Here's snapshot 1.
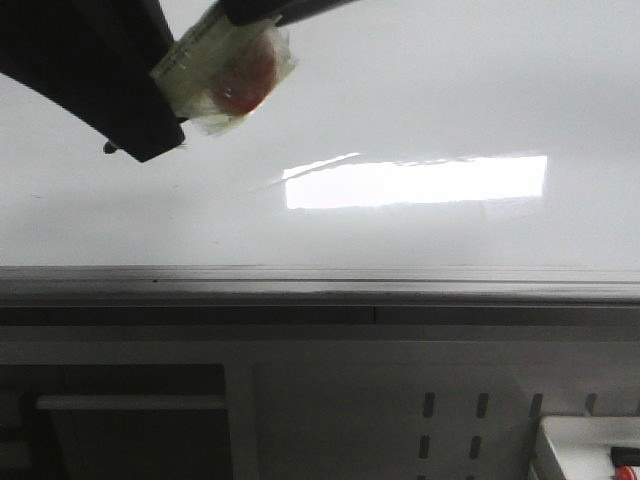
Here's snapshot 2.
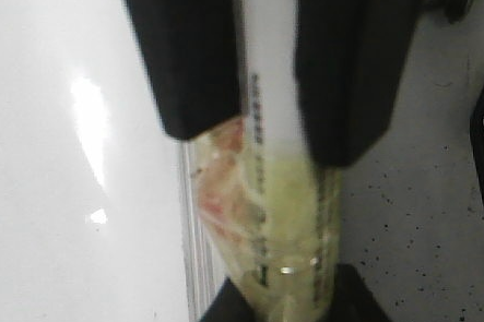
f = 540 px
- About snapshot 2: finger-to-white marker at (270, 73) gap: 5.9 centimetres
